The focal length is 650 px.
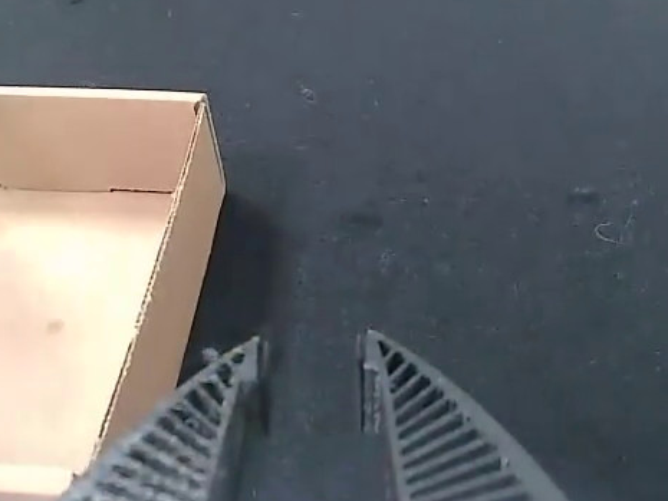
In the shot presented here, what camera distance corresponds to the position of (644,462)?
0.199m

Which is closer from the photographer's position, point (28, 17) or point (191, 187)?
point (191, 187)

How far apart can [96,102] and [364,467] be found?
0.166 m

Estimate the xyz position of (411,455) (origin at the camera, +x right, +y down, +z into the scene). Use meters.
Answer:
(0.012, 0.032, 0.099)

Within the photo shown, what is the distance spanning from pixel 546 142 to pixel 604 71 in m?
0.063

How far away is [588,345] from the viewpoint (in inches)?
8.87

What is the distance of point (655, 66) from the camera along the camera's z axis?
12.58 inches

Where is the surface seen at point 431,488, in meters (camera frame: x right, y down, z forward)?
(0.014, 0.035, 0.092)

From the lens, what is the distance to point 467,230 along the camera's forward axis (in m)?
0.261

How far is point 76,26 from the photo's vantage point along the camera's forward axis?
36.7cm

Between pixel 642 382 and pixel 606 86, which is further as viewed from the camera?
pixel 606 86

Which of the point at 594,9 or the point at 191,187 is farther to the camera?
the point at 594,9

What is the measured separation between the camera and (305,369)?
0.224 meters

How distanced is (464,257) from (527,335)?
0.040 m

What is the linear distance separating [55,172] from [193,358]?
109 mm

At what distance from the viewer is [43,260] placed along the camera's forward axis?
0.262 metres

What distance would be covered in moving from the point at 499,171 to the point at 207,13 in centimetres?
19.3

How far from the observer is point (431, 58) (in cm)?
33.3

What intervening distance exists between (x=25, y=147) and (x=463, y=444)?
0.770 ft

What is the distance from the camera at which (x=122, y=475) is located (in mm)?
94

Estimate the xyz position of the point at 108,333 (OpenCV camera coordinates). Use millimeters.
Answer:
(-83, 31, 239)
